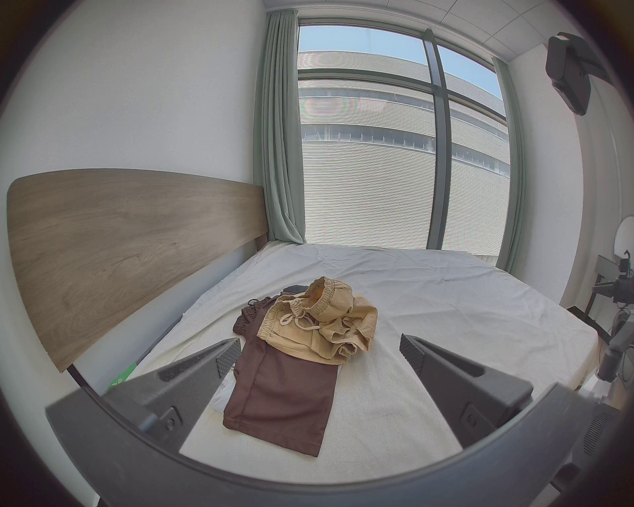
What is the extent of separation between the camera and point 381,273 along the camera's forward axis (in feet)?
2.955

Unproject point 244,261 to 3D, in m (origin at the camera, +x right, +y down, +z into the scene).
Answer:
(-0.484, 0.049, 1.102)

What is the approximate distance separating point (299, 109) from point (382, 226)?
1.259m

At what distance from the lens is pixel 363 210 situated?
4.902ft

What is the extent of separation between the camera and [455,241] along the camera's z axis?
4.724ft

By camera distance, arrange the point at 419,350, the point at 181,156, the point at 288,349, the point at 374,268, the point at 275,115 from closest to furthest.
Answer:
the point at 419,350
the point at 288,349
the point at 181,156
the point at 374,268
the point at 275,115

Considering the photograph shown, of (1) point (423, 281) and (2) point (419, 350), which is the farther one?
(1) point (423, 281)

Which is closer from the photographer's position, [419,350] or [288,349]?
[419,350]

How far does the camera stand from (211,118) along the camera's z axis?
0.641 metres

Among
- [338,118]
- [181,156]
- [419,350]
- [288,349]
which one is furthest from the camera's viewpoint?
[338,118]

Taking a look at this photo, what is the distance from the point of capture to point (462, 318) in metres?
0.496

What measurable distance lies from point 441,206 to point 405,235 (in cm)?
44.7

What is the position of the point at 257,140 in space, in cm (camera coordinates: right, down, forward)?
(-48.3, -93.8, 120.2)

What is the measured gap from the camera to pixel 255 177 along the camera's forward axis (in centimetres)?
127.1

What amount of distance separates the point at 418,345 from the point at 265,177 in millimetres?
1427

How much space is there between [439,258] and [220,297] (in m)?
1.451

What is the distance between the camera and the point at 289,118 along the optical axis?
1128mm

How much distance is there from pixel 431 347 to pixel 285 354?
14.03 inches

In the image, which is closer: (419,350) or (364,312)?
(419,350)

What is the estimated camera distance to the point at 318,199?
4.797ft

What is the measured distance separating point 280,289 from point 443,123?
1.972 m

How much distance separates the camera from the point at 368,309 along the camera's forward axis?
466 mm

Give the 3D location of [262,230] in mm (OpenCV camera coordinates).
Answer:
(-434, -189, 1338)
